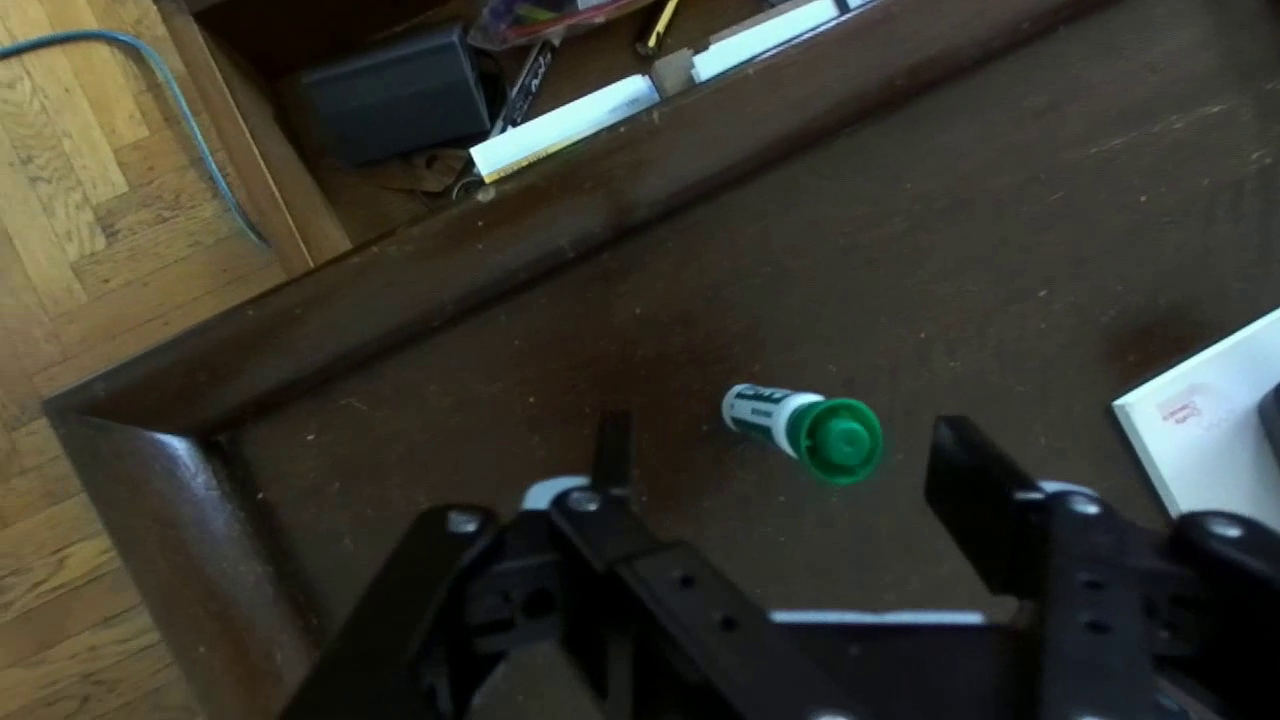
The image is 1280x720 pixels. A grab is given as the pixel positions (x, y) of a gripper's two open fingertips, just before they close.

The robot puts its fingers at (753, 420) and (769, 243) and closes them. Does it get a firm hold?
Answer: No

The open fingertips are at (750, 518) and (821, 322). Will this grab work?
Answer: Yes

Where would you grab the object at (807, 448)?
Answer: [[781, 502], [834, 354]]

